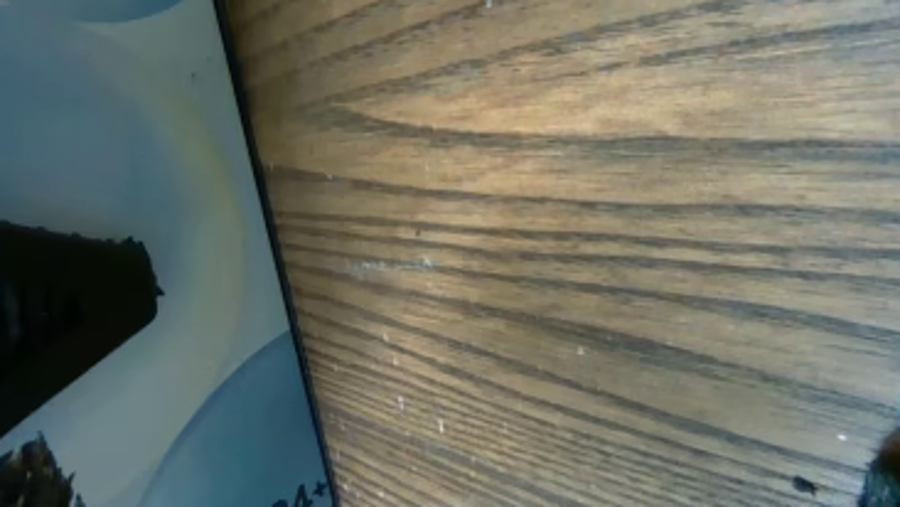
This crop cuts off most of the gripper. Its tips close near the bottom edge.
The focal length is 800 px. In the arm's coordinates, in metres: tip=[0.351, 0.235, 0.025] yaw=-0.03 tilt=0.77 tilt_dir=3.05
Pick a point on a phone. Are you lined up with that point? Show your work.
Phone: pixel (20, 57)
Going straight down, the gripper lands at: (651, 365)
Offset right in the image ≈ -0.108 m
Offset up in the image ≈ 0.038 m
Image right, in the arm's axes = (cos(yaw), sin(yaw)) = (cos(-0.03), sin(-0.03)) = (1.000, -0.030)
Image up, in the arm's axes = (-sin(yaw), cos(yaw)) = (0.030, 1.000)
Move = offset right × image right + offset up × image up = -0.108 × (1.000, -0.030) + 0.038 × (0.030, 1.000) = (-0.107, 0.041) m
Target = tip + move = (0.351, 0.235) + (-0.107, 0.041) = (0.244, 0.276) m
Distance to move = √((-0.107)² + 0.041²) = 0.115 m
Lined up (within 0.02 m)? 0.115 ≥ 0.02, so no
